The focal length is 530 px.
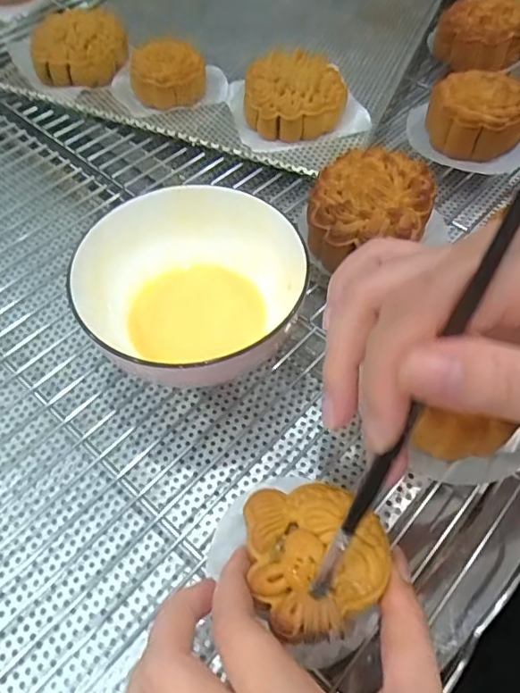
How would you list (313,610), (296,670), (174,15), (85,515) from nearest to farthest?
(296,670)
(313,610)
(85,515)
(174,15)

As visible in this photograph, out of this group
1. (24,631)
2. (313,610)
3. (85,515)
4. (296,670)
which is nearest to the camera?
(296,670)

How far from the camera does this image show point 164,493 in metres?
0.286

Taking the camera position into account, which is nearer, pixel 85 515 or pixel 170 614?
pixel 170 614

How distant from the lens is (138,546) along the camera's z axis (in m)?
0.270

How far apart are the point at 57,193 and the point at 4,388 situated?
6.05 inches

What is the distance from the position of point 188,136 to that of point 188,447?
0.803 ft

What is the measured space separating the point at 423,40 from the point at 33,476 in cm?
51.2

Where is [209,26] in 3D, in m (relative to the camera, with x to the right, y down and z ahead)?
(-0.053, -0.336, 0.557)

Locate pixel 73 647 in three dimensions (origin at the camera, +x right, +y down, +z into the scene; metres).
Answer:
(-0.086, 0.139, 0.245)

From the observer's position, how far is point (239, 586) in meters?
0.205

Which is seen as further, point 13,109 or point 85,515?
point 13,109

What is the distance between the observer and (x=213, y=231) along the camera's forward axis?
301 mm

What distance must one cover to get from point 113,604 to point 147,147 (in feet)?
1.064

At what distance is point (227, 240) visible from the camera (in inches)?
11.87

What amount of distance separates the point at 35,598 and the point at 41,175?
295 millimetres

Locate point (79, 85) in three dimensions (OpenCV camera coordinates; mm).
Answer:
(-150, -218, 443)

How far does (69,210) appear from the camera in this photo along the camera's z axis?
1.240 ft

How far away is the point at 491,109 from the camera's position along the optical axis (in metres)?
0.377

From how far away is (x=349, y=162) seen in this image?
343mm

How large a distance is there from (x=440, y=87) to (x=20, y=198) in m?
0.322

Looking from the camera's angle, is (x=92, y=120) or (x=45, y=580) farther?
(x=92, y=120)

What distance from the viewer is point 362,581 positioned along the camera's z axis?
0.664 ft
